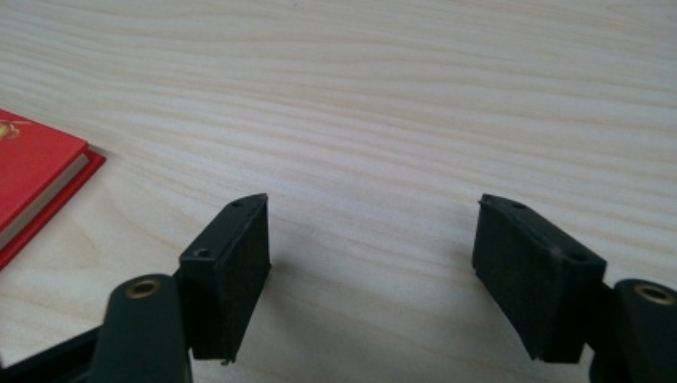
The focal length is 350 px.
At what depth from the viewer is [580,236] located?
10.9 centimetres

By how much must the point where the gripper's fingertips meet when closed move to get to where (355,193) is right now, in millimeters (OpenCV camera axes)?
(-3, -6, 8)

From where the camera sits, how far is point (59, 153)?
120mm

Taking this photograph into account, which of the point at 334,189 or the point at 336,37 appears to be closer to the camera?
the point at 334,189

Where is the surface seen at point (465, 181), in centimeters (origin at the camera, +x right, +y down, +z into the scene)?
(4.4, -0.4, 12.1)

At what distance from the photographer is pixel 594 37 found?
158 millimetres

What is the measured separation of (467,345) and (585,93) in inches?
4.53

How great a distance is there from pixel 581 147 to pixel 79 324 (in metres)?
0.176

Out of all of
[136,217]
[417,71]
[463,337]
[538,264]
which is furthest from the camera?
[417,71]

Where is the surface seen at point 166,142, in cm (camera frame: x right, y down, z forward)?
(-6.7, -1.9, 13.5)

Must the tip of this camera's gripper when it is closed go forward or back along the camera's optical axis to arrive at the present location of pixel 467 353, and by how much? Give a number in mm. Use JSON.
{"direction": "back", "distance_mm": 20}

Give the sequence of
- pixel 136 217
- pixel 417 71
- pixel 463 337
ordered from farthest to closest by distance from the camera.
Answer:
pixel 417 71, pixel 136 217, pixel 463 337

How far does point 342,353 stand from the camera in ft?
0.308

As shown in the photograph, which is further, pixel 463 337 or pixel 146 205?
pixel 146 205

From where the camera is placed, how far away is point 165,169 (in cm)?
12.8

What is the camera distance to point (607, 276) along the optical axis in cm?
10.2

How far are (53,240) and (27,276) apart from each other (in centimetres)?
1.3

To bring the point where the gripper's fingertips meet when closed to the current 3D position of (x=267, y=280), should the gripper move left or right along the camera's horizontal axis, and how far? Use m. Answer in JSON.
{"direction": "left", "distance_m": 0.030}

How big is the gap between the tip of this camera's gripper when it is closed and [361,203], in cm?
0.6

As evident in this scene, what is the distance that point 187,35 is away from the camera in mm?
171

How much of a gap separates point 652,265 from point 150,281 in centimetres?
13.4

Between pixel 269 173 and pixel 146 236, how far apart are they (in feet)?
0.150

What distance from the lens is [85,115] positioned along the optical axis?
145mm

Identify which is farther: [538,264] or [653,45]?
[653,45]

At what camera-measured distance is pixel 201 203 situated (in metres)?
0.120

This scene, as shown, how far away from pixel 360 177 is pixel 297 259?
36mm

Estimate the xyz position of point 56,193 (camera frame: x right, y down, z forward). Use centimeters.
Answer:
(-9.9, 0.1, 12.1)
